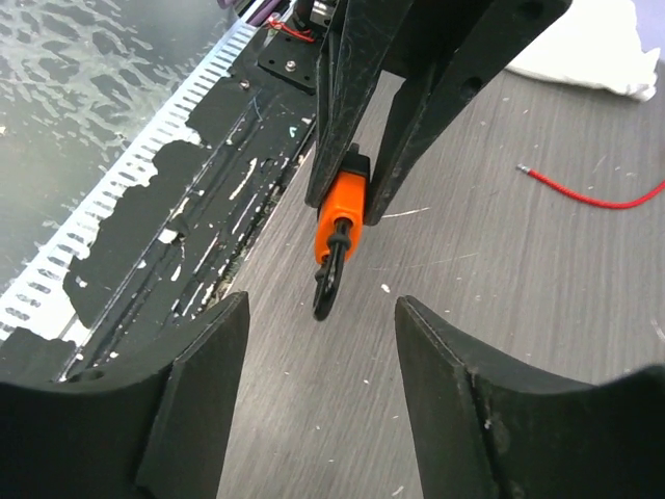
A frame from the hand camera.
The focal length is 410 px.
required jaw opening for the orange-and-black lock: 0.8 inches
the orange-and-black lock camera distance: 7.1 inches
